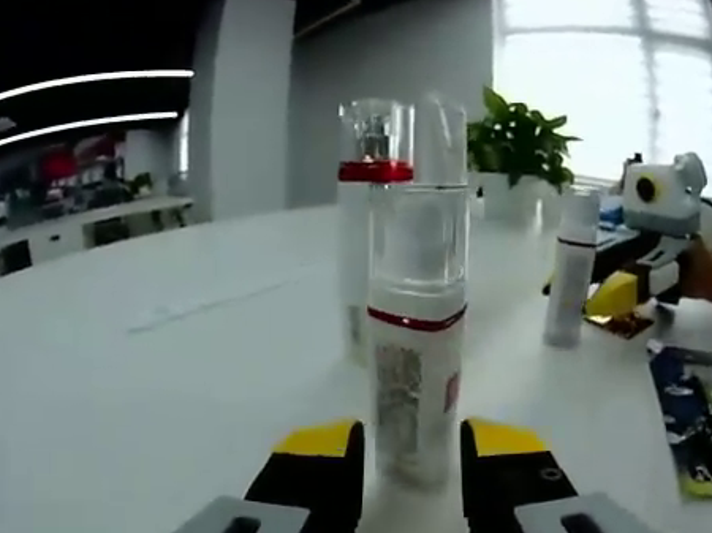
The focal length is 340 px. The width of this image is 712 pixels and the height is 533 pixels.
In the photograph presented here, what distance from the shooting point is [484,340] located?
0.786 ft

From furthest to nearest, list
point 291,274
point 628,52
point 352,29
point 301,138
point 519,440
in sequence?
point 301,138 > point 352,29 > point 628,52 > point 291,274 > point 519,440

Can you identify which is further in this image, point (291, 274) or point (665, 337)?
point (291, 274)

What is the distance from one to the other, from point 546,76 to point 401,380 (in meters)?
2.526

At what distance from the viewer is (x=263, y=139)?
8.612 ft

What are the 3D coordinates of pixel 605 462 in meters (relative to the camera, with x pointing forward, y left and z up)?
(0.107, -0.115, -0.096)

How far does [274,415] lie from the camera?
169 mm

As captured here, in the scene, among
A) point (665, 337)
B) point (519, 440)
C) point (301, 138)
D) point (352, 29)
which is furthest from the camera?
point (301, 138)

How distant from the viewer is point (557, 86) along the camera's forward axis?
1758 millimetres

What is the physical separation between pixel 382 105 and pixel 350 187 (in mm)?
53

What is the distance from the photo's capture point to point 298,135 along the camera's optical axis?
365.4cm

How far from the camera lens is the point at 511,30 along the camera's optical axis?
185.3cm

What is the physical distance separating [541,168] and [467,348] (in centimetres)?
73.9

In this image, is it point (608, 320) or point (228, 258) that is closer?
point (608, 320)

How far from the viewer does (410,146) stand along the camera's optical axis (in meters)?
0.196

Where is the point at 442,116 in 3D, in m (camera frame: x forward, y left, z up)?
(0.237, -0.064, 0.118)

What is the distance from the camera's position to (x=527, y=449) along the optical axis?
0.254 ft

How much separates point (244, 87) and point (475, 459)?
2.918m

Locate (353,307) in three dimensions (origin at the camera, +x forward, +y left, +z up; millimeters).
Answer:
(209, 2, -26)

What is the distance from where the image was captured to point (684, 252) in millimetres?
177

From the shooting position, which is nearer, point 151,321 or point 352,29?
point 151,321

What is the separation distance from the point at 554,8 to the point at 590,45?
40.5cm

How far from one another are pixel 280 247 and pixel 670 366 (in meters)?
0.546
